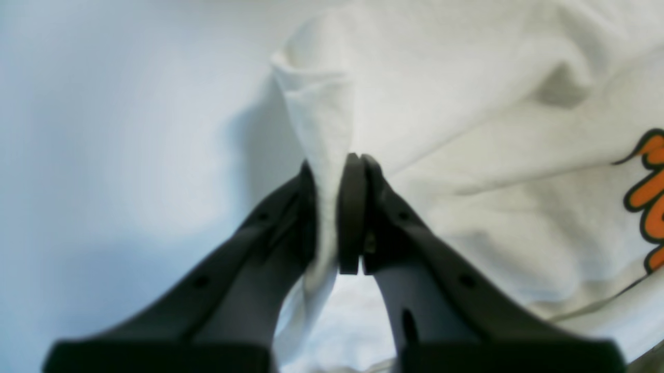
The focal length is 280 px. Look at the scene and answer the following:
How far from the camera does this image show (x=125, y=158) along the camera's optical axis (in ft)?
0.594

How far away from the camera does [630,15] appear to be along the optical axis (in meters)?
0.125

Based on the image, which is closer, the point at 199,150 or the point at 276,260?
the point at 276,260

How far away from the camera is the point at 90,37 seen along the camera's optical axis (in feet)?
0.524

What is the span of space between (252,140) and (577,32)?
17.2cm

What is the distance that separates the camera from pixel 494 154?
0.151m

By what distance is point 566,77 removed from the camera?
0.137m

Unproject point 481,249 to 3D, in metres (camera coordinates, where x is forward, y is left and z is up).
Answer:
(0.170, -0.087, -0.037)

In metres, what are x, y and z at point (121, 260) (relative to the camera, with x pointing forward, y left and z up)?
(0.207, 0.161, -0.053)

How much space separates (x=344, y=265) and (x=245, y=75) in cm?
11.8

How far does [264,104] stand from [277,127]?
0.046ft

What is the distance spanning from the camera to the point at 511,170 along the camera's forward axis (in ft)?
0.497

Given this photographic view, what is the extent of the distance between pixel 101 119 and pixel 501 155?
0.781 ft

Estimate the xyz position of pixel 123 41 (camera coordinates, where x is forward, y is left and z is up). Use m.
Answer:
(0.158, 0.121, 0.084)

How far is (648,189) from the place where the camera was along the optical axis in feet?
0.473

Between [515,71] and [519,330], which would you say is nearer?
[519,330]

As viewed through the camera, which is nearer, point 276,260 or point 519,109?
point 276,260

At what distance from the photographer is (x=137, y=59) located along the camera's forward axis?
16.0cm

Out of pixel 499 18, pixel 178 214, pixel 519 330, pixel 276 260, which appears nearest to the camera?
pixel 519 330

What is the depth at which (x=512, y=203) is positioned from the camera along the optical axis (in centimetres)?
16.0

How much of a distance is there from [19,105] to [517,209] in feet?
1.045

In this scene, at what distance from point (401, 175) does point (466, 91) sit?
0.177 ft

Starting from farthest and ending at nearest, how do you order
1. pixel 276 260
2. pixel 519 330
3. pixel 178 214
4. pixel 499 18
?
pixel 178 214
pixel 499 18
pixel 276 260
pixel 519 330
